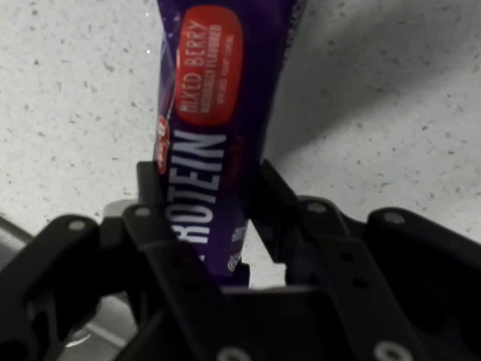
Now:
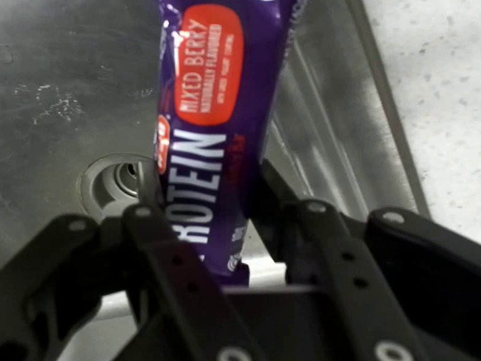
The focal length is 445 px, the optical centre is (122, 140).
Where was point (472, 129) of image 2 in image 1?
hidden
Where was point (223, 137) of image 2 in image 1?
moved
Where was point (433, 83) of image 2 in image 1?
hidden
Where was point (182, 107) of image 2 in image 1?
moved
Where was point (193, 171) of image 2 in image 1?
moved
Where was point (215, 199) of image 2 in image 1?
moved
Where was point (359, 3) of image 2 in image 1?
out of view
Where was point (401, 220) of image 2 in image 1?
on the gripper
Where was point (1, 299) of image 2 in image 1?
on the gripper
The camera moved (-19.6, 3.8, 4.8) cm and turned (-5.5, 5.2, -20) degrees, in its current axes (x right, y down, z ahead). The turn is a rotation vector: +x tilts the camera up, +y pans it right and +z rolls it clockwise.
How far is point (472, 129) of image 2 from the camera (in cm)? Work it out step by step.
Match in image 1: hidden, so can't triangulate
Estimated depth ≈ 20.2 cm
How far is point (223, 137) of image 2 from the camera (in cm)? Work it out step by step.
Match in image 1: it moved, so can't triangulate
Estimated depth ≈ 13.5 cm
